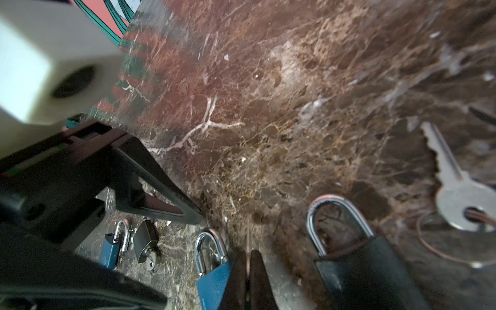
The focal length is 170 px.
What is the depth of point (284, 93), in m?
0.118
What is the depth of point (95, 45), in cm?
6.6
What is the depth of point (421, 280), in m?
0.067
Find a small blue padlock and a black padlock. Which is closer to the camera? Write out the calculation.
Small blue padlock: pixel (210, 284), depth: about 11.4 cm
Black padlock: pixel (367, 279), depth: about 6.7 cm
Depths: 6.7 < 11.4
Closer: black padlock
